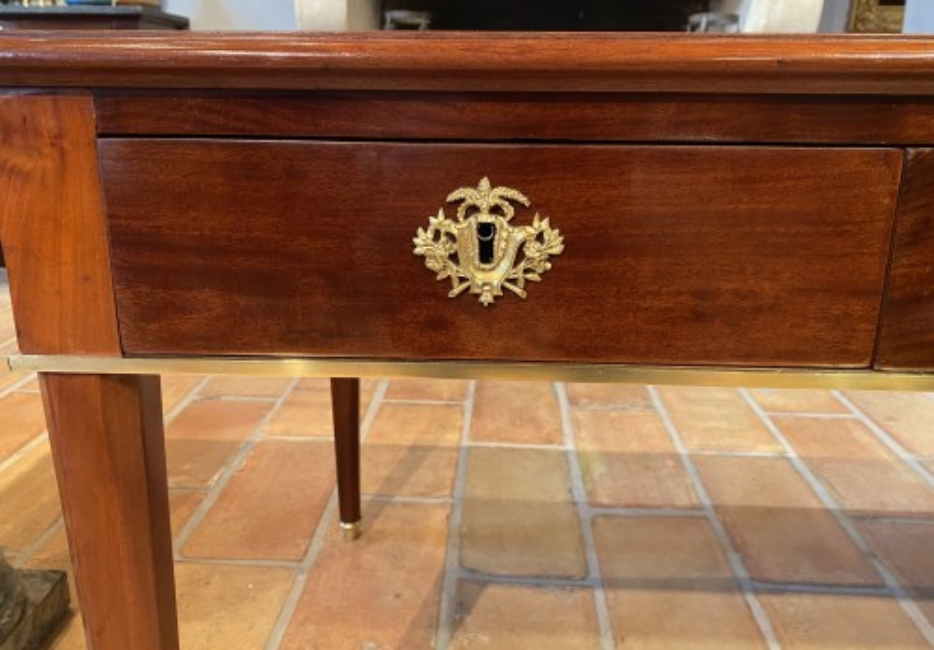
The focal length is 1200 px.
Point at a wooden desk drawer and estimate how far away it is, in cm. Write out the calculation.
Position in the image: (594, 297)
Edges: (113, 241), (886, 253)
Apparent span = sqrt((886 - 113)**2 + (253 - 241)**2) = 773 px
Actual span ~ 48.3 cm
Distance = focal length * actual span / apparent span = 1200 * 48.3 / 773 = 75.0 cm
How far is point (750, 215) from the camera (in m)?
0.739
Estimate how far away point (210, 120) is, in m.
0.737
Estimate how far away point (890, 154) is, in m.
0.728
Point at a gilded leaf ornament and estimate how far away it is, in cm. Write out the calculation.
Position in the image: (488, 243)
Edges: (413, 240), (563, 249)
Apparent span = sqrt((563 - 413)**2 + (249 - 240)**2) = 150 px
Actual span ~ 9.4 cm
Distance = focal length * actual span / apparent span = 1200 * 9.4 / 150 = 75.2 cm
